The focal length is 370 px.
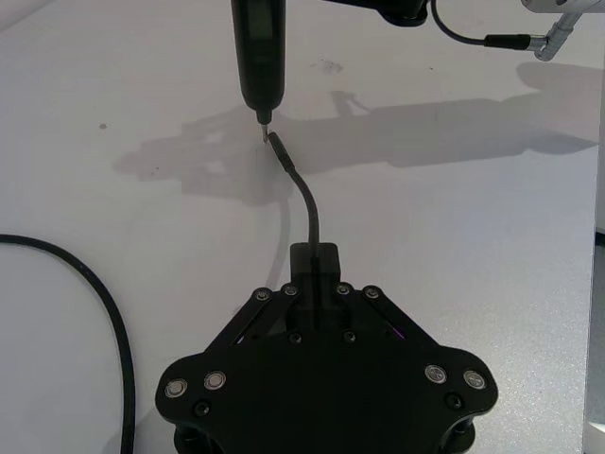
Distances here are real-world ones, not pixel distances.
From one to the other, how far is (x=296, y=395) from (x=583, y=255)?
0.841 feet

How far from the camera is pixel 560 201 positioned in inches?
11.18

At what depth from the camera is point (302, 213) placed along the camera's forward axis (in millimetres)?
281

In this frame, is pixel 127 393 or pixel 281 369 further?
pixel 127 393

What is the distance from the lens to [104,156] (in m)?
0.308

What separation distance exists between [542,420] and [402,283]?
105 millimetres

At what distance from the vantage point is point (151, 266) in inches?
9.99

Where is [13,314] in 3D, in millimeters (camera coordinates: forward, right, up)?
(233, -184, -59)

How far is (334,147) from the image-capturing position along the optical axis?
31.7 centimetres

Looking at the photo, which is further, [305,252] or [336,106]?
[336,106]

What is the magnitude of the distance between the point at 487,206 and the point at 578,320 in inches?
3.74

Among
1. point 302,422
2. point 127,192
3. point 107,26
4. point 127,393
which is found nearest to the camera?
point 302,422

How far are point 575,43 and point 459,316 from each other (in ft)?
1.167

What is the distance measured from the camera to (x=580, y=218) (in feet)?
0.903

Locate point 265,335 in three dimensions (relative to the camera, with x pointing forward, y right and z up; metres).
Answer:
(0.131, -0.014, -0.040)

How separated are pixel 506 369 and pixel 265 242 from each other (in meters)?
0.171

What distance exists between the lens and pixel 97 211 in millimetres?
277

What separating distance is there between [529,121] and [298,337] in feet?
1.061

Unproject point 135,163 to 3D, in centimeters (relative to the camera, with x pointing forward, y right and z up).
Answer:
(30.6, -13.9, 4.8)

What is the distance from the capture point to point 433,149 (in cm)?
31.6

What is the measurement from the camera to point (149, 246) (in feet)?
0.868

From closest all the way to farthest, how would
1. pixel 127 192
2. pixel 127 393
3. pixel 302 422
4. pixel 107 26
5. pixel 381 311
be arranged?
1. pixel 302 422
2. pixel 381 311
3. pixel 127 393
4. pixel 127 192
5. pixel 107 26

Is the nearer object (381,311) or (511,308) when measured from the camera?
(381,311)
